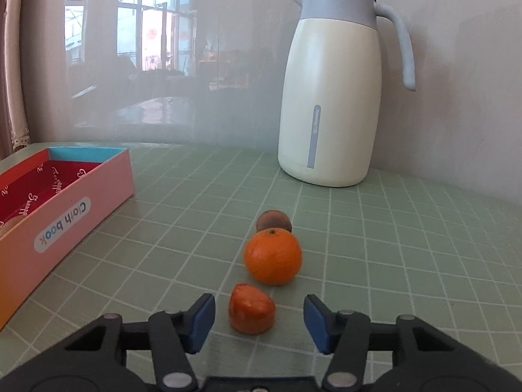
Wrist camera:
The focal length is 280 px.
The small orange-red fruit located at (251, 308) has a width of 0.028 m.
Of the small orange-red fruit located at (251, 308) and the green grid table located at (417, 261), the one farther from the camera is the green grid table.
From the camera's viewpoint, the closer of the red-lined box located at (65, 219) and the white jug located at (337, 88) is the red-lined box.
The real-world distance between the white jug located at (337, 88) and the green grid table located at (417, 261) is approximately 0.202 m.
